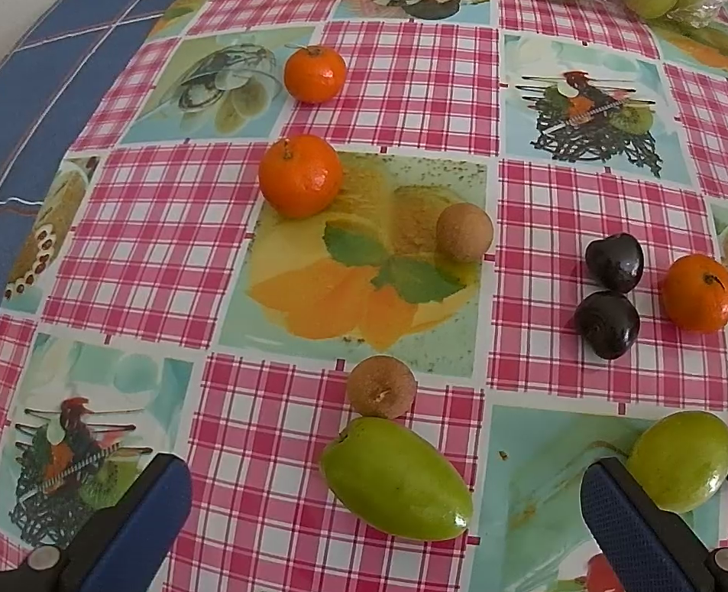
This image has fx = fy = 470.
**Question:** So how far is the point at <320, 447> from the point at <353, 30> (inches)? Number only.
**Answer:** 11

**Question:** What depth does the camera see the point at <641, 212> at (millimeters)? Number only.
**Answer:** 207

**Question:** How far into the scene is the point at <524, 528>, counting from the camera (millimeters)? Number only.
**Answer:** 155

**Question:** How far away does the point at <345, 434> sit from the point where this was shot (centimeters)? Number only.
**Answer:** 15

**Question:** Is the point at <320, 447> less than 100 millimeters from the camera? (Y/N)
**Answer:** N

